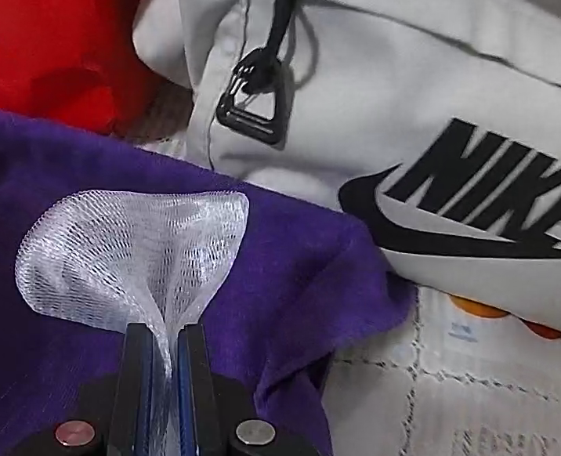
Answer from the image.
Question: Which is nearest the camera out of the point at 505,104 and the point at 439,311?
Answer: The point at 505,104 sits closer.

Question: From the camera, how far is the point at 408,77 (inches)?
Answer: Estimated at 6.7 inches.

Question: Can you tell how far the point at 301,410 is from the camera (inches)?
Answer: I'd estimate 6.4 inches.

Question: The point at 299,57 closer than 4 inches to the lens? (yes/no)
Answer: no

Question: How much distance lies between the point at 70,2 and the point at 299,57, point to point (inches)?
Answer: I'd say 4.8 inches.

Question: What depth does the camera see the point at 345,92 at (inches)?
Answer: Close to 7.1 inches.

